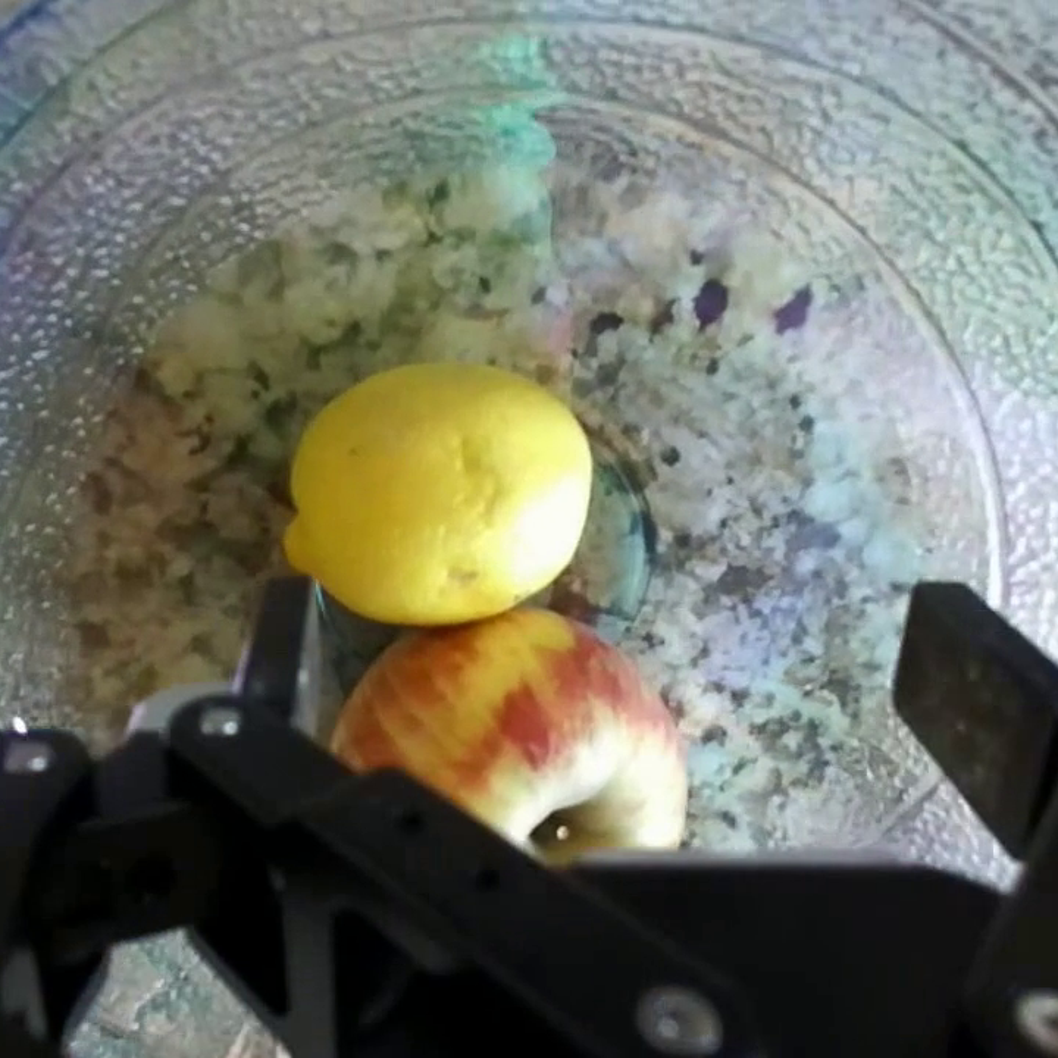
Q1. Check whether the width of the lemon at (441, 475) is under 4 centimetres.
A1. No

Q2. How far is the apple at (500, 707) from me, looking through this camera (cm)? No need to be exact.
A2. 22 centimetres

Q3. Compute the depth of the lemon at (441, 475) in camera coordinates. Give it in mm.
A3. 218 millimetres

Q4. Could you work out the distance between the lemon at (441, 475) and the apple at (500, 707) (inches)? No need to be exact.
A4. 2 inches

